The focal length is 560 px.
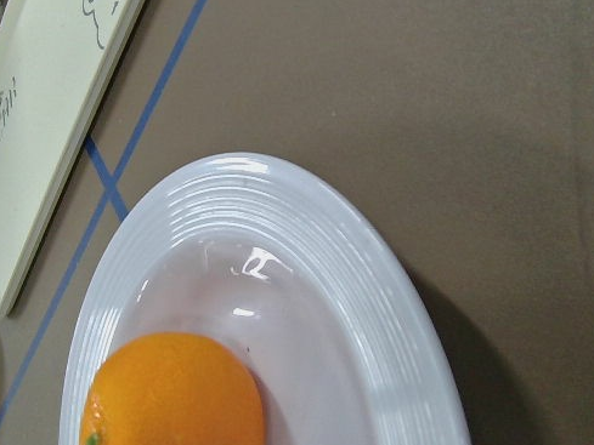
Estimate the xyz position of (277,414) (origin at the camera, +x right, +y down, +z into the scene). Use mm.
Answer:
(-7, 70, 205)

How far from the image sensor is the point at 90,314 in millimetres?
270

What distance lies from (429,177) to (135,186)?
0.198 m

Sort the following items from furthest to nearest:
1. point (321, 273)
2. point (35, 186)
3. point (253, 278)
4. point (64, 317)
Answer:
point (35, 186), point (64, 317), point (253, 278), point (321, 273)

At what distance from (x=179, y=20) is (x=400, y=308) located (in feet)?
0.773

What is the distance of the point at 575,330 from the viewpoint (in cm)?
14.8

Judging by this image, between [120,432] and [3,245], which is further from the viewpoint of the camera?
[3,245]

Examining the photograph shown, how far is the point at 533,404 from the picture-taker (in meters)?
0.152

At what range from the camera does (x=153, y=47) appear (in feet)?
1.096

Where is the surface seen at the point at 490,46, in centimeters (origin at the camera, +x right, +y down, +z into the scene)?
(5.9, -5.4, 17.7)

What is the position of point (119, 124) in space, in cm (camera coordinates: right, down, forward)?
(-11.3, -6.3, 35.2)

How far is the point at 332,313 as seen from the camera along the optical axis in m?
0.178

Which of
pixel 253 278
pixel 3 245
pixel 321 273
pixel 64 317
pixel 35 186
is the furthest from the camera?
pixel 3 245

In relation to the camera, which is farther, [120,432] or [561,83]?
[120,432]

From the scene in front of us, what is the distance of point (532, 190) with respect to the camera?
0.529 ft

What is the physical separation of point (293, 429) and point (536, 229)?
0.106 metres

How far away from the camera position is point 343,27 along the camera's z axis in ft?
0.733

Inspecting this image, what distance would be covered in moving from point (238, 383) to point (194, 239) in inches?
2.40

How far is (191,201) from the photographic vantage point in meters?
0.228

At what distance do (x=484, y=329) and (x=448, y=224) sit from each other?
0.109ft

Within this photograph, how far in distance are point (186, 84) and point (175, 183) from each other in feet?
0.293

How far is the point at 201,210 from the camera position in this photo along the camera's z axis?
0.224 m
